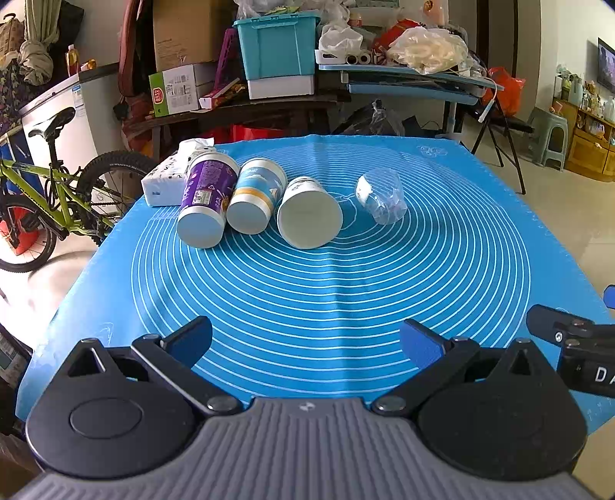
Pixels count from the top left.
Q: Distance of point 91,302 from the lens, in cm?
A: 26.3 cm
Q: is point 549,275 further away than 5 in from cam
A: yes
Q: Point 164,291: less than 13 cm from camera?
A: no
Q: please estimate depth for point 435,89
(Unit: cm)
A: 93.2 cm
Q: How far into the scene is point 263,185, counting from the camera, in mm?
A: 335 mm
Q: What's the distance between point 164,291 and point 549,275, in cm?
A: 44.8 cm
